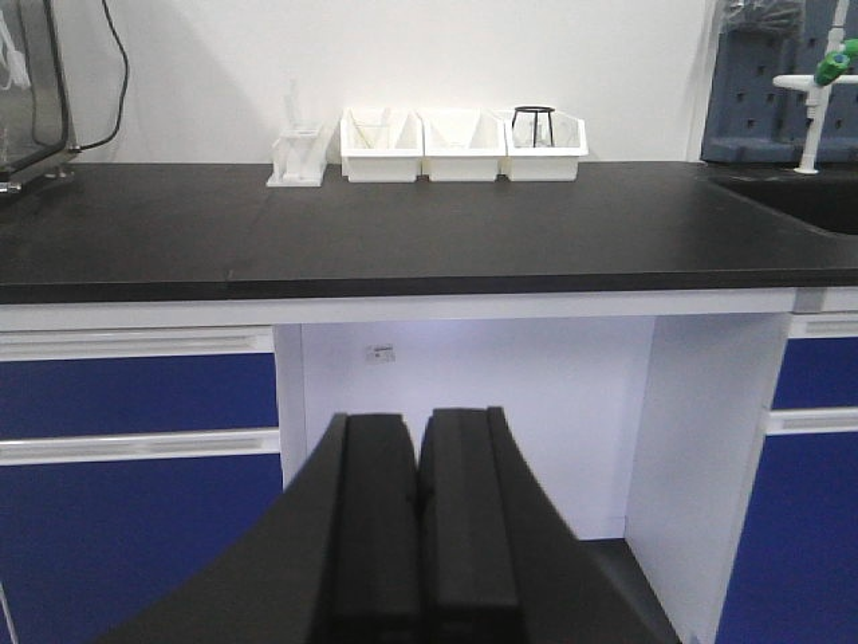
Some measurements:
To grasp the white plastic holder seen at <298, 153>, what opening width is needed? around 3.8 inches
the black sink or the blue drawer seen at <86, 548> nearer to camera the blue drawer
